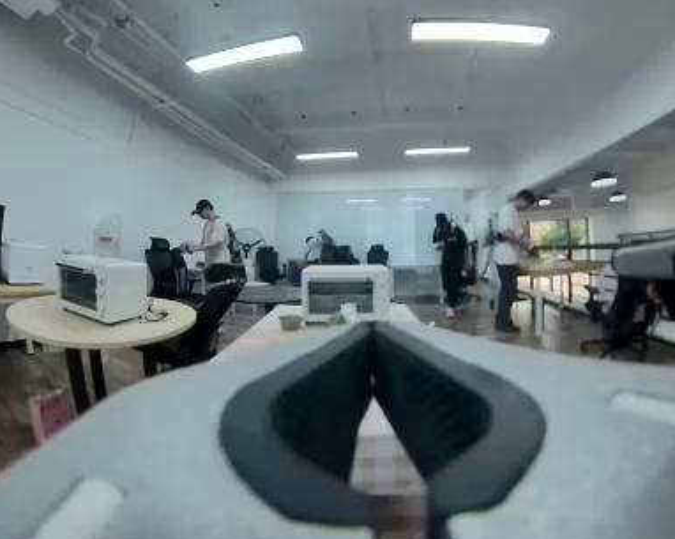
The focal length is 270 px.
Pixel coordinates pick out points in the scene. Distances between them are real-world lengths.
* **Distance (point <348, 175>, point <166, 121>):** 3.8 meters
* **point <264, 101> camera distance:** 4.1 meters
* **straight-line distance point <522, 327> to point <174, 129>:** 5.5 meters
* **sensor-to-point <174, 129> distance:** 3.3 meters
* **point <348, 175> vs point <166, 121> depth delta:** 2.6 meters
